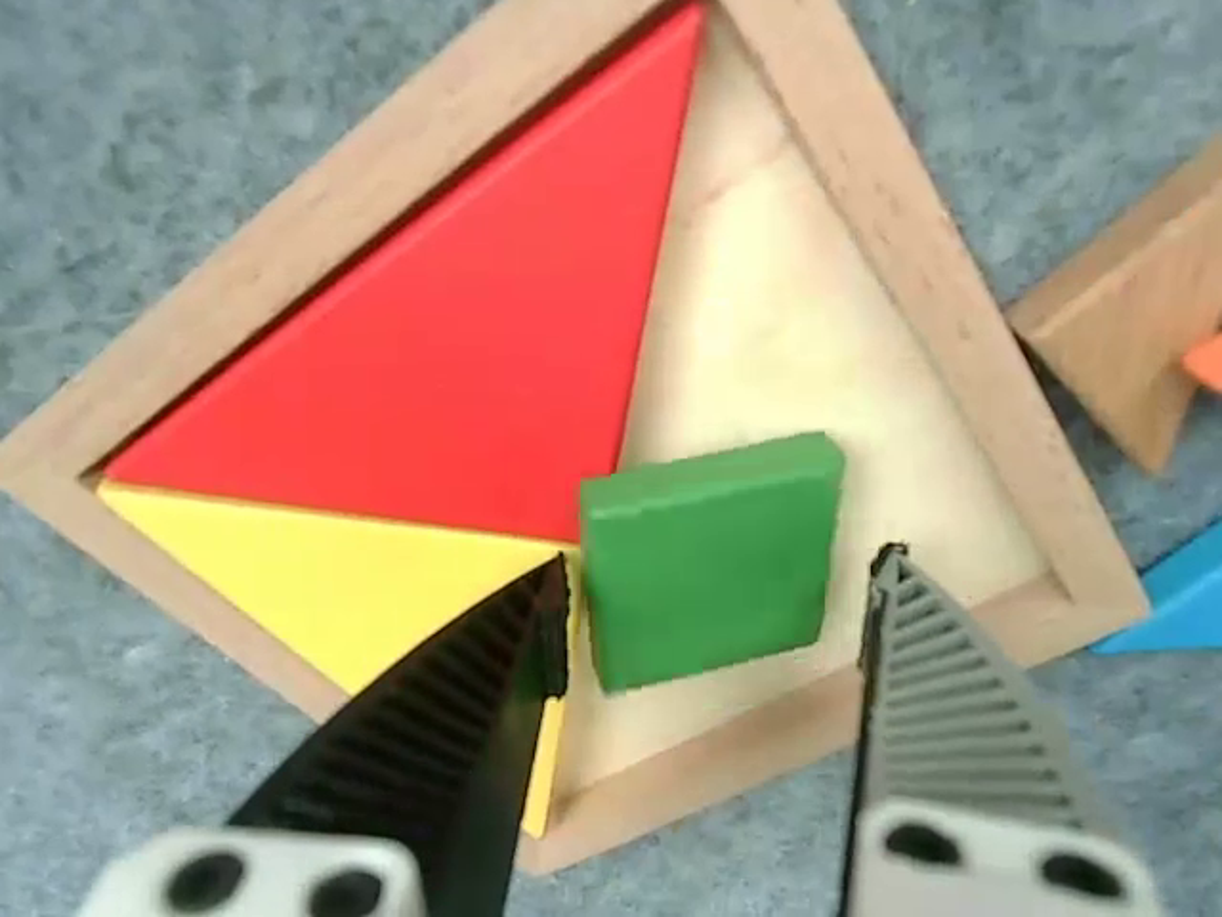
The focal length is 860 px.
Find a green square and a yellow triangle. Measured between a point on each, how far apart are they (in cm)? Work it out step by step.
Green square: pixel (711, 558), depth ≈ 11.9 cm
Yellow triangle: pixel (344, 572), depth ≈ 12.8 cm
Offset across the image ≈ 5.3 cm
Depth offset = 12.8 - 11.9 = 0.9 cm
Total distance = √(offset across the image² + depth offset²) = √(5.3² + 0.9²) = 5.4 cm
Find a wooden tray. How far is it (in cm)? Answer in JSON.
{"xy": [900, 249], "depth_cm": 10.1}
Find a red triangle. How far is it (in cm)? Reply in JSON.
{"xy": [478, 325], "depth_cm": 10.5}
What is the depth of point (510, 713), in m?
0.10
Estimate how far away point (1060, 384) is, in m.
0.12
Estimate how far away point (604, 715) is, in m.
0.15
